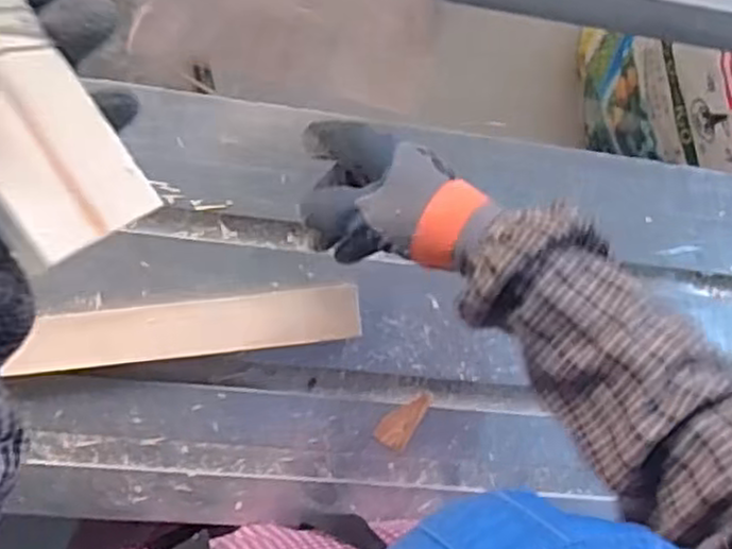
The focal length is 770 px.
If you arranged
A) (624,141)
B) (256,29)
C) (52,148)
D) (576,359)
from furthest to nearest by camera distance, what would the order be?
1. (624,141)
2. (256,29)
3. (576,359)
4. (52,148)

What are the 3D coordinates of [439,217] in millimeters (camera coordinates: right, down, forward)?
(42, -33, 438)

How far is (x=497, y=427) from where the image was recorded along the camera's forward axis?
600mm

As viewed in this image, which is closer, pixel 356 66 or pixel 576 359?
pixel 576 359

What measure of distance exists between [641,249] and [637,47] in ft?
1.710

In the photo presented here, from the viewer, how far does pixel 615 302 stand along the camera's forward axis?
404 mm

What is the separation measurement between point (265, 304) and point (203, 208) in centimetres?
8.5

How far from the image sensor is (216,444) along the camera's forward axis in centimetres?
57.1

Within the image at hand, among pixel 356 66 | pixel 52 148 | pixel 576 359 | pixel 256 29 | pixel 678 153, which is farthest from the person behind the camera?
pixel 678 153

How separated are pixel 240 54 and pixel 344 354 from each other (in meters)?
0.238

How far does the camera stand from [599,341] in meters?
0.398

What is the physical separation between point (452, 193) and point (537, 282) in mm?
77

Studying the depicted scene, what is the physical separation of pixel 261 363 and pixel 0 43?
1.033ft

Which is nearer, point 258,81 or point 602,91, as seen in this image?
point 258,81

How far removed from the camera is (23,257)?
296 mm

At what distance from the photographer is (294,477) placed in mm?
579

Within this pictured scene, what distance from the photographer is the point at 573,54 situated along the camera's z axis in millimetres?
1382

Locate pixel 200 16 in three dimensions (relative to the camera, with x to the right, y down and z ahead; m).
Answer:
(-0.091, -0.142, 0.424)

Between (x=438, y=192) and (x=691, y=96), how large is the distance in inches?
25.10

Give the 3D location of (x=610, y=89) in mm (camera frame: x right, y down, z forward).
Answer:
(375, -284, 1163)

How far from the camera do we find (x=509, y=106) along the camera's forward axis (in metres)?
1.491

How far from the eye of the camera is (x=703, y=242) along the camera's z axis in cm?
62.0

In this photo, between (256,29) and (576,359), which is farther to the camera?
(256,29)
